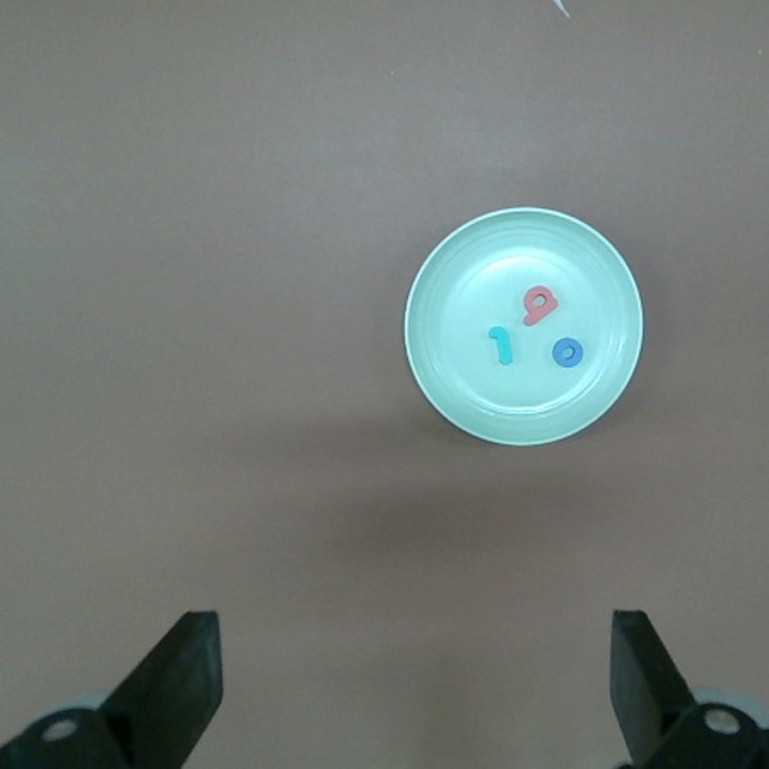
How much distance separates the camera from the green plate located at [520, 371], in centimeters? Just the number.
57.3

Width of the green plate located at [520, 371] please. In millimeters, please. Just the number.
196

